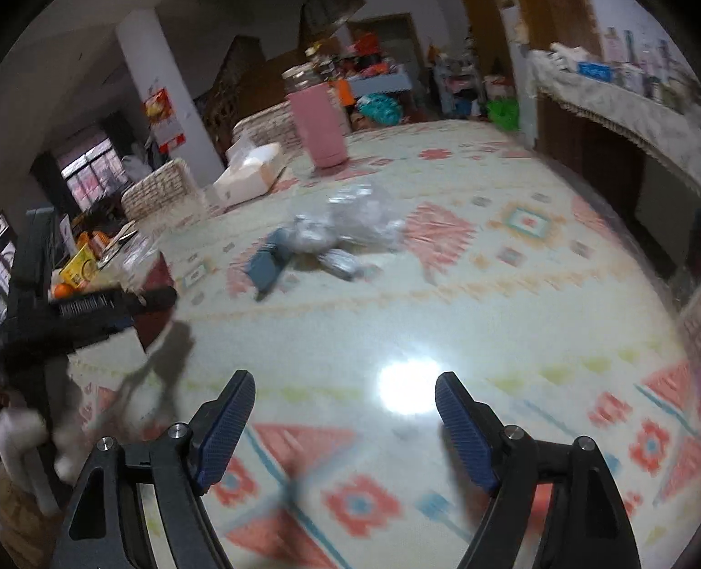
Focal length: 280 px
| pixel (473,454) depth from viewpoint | 6.9 cm |
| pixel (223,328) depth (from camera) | 22.5 cm |
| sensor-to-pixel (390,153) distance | 42.5 cm |
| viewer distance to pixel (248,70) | 314.0 cm |
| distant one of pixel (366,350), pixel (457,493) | pixel (366,350) |
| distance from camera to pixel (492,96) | 247.2 cm |
